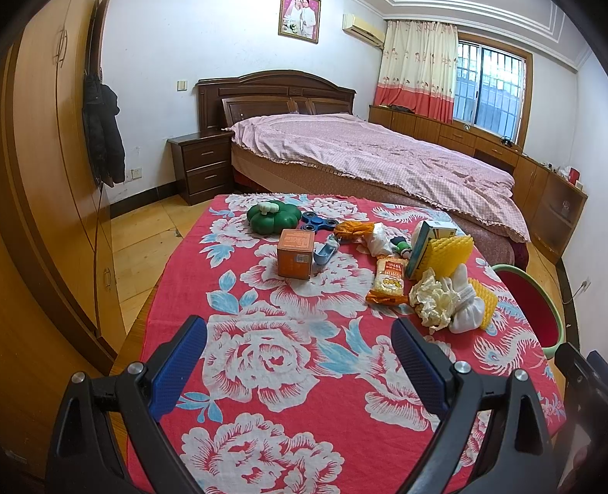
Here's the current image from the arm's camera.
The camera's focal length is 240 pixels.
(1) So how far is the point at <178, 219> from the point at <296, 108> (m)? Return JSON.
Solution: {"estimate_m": 1.62}
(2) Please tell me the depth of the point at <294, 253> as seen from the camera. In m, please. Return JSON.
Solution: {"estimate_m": 0.29}
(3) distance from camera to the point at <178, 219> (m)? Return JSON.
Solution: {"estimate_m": 1.51}
